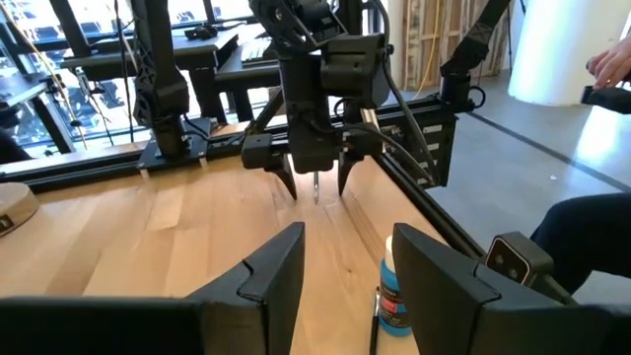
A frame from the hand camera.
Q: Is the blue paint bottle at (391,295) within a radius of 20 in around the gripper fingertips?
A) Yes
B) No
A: A
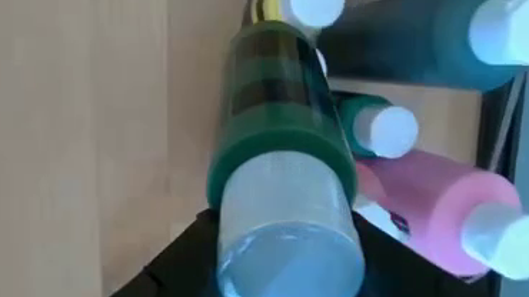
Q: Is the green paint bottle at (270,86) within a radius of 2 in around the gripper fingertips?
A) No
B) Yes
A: B
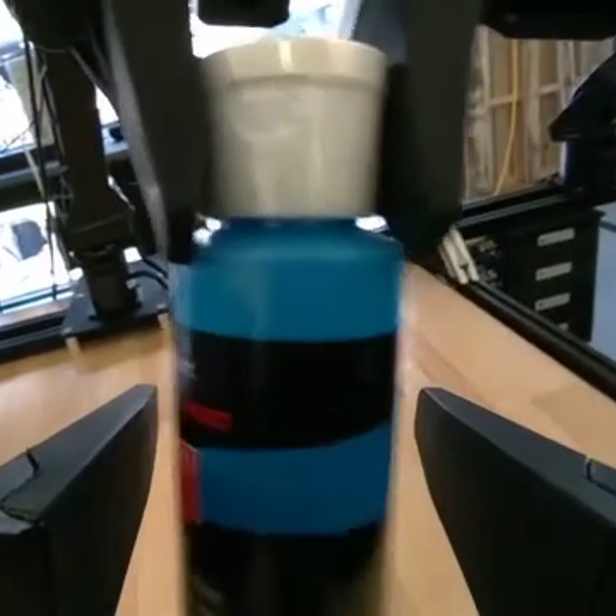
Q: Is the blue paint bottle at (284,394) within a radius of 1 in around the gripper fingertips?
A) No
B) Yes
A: A
